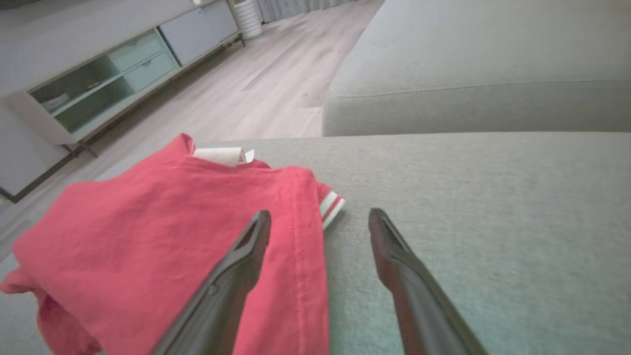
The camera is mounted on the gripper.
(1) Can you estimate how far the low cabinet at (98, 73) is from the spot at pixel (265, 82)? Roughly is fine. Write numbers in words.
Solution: One hundred fifteen centimetres
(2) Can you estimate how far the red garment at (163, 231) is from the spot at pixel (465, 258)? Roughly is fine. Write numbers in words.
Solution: Seventeen centimetres
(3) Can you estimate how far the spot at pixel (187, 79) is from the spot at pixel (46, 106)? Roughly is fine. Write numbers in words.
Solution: One hundred twenty centimetres
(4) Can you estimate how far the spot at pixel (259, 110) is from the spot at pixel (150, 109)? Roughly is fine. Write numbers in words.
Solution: One hundred twenty-seven centimetres
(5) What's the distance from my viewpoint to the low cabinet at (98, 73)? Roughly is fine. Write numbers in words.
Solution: One hundred fifty-nine centimetres
